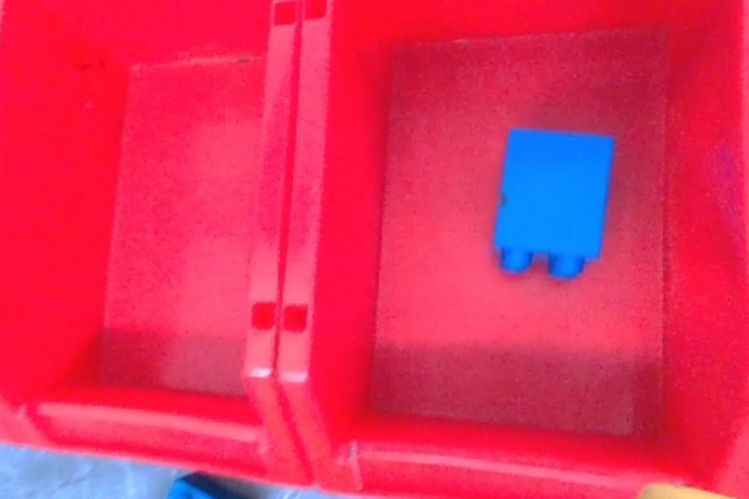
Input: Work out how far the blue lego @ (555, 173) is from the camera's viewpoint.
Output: approximately 20.2 centimeters
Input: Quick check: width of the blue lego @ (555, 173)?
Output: approximately 3.0 centimeters
